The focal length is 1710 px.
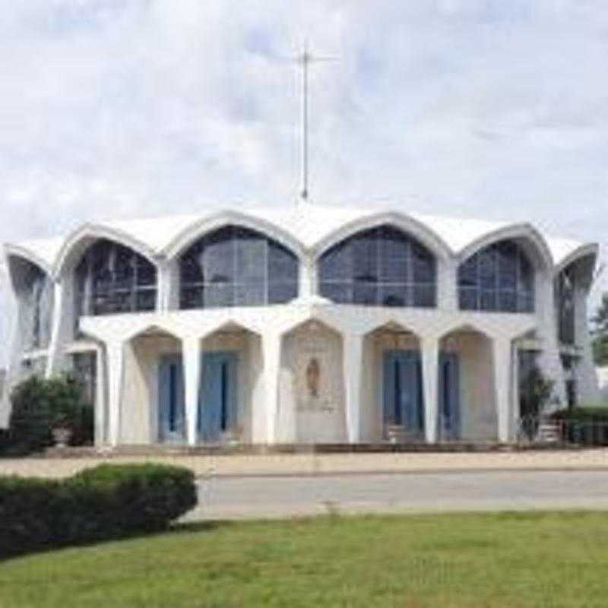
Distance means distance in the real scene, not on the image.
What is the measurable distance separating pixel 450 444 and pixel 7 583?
118 feet

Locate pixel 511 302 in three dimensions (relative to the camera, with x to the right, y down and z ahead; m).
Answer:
(6.95, -0.04, 57.22)

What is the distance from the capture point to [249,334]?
5100 centimetres

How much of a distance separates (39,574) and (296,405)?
35.4 meters

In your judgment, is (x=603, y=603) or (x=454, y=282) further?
(x=454, y=282)

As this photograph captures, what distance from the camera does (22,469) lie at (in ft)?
129

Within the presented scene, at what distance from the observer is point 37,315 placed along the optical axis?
6344 centimetres

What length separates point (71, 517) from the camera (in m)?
16.8

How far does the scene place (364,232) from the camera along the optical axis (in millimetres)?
54156

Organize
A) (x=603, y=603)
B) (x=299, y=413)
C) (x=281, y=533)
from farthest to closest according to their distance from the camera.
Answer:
(x=299, y=413) > (x=281, y=533) > (x=603, y=603)

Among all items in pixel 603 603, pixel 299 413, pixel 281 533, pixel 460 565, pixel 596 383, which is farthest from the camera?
pixel 596 383

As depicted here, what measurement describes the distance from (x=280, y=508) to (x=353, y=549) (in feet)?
25.7

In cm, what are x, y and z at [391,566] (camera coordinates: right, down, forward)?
(68, 205, 1334)

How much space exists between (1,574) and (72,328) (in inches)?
1768

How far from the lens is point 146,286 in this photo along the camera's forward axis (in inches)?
2199

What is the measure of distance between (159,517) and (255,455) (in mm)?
27261

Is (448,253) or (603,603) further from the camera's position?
(448,253)

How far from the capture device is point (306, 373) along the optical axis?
49.6 metres

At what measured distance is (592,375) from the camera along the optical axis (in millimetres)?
64750

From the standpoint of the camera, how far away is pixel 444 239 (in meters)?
54.6

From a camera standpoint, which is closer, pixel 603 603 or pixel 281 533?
pixel 603 603

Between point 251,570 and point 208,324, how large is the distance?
3676 cm

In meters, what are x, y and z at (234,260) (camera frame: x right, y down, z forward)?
(-2.21, -1.39, 54.25)
